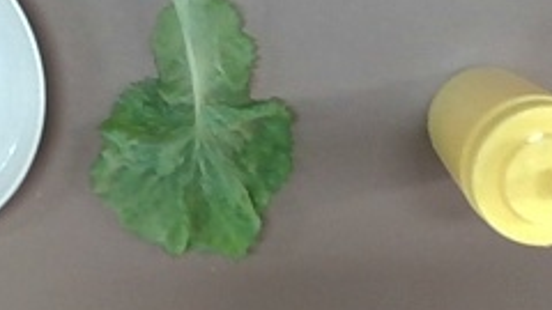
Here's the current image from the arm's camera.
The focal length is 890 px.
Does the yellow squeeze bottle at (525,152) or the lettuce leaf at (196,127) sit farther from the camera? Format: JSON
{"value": "lettuce leaf"}
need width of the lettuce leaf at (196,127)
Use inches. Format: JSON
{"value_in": 4.3}
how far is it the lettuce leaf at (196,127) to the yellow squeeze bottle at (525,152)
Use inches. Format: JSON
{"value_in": 8.7}
